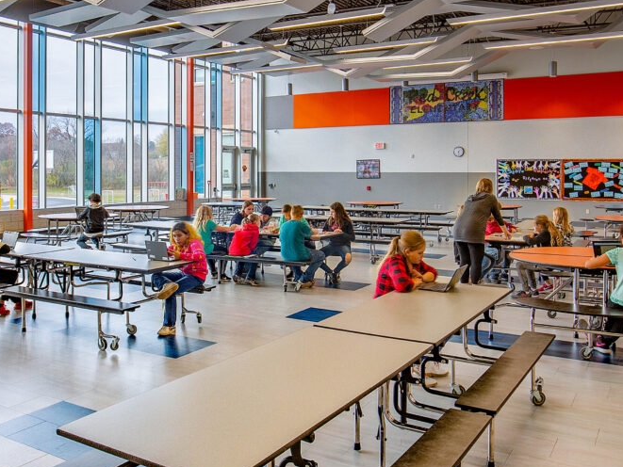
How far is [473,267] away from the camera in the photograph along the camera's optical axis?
7.62m

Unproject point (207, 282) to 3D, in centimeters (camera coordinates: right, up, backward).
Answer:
(-158, -70, -933)

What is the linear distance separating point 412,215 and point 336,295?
7.72m

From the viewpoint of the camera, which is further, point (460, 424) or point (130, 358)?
point (130, 358)

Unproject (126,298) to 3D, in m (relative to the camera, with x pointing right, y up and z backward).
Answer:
(-2.25, -0.76, -7.42)

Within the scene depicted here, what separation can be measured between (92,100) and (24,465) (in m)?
13.3

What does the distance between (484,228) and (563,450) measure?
12.2ft

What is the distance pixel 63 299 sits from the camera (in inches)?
233

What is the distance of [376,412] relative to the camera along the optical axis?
4.53 metres

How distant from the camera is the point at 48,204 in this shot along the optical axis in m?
14.4

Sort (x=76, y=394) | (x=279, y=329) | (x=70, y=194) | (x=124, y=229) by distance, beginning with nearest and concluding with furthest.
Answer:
(x=76, y=394) < (x=279, y=329) < (x=124, y=229) < (x=70, y=194)

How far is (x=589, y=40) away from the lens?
13.4m

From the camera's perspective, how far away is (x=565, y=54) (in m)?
17.5

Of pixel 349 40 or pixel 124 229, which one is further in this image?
pixel 349 40

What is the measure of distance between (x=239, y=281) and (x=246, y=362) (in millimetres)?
6526

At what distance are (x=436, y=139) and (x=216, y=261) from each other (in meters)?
11.6

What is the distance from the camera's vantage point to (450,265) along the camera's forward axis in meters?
10.7

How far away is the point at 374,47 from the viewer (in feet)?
44.5

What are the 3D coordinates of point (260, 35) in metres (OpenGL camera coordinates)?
(-1.41, 5.49, -16.20)

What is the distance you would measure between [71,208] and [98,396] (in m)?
11.0

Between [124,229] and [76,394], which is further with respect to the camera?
[124,229]

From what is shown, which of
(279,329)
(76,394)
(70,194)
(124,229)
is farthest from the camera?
(70,194)

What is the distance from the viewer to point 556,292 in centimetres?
859
